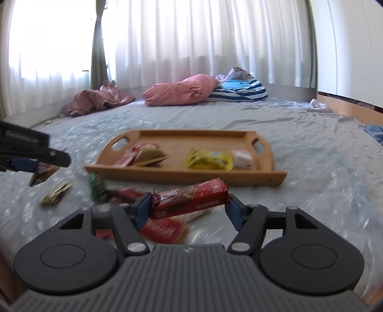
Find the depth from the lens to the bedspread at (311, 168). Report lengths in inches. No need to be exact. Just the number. 12
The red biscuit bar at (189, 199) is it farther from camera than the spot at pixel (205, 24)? No.
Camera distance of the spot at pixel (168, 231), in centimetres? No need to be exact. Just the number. 18
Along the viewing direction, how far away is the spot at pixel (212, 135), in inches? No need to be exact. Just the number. 20
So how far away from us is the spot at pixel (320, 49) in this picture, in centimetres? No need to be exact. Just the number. 109
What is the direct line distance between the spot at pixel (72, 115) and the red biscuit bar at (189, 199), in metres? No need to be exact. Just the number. 1.39
